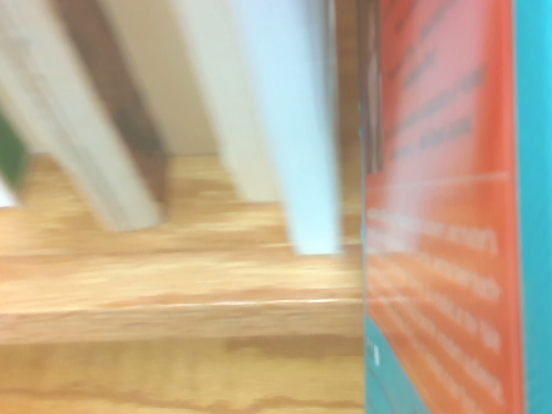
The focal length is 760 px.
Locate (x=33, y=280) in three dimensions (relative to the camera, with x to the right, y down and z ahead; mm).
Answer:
(-70, 21, 219)

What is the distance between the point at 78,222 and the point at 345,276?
0.08 meters

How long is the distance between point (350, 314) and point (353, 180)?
43 mm

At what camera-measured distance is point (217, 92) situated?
0.624ft

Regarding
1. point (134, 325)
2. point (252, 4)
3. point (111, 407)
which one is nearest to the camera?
point (252, 4)

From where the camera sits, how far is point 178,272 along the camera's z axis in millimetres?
216

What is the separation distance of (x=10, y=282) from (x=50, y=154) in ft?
0.15

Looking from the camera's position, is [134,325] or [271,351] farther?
[271,351]

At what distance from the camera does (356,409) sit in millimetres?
526

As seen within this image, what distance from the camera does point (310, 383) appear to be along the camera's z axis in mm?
539

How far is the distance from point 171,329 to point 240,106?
7.0 centimetres

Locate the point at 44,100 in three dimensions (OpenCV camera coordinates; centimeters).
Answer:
(-5.7, -2.6, 18.7)

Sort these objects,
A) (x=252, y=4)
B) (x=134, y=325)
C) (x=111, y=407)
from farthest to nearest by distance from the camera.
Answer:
(x=111, y=407) > (x=134, y=325) > (x=252, y=4)

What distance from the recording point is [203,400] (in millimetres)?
535

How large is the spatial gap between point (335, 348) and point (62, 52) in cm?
41.2

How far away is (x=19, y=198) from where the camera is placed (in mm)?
236

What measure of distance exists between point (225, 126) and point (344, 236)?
0.05 meters

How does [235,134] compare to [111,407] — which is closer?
[235,134]

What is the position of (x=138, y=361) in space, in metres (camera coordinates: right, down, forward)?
(-0.101, 0.114, 0.555)

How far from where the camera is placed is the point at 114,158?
0.20 meters

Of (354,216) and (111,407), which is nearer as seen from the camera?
(354,216)

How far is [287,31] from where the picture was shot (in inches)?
6.37

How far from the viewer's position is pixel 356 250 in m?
0.22
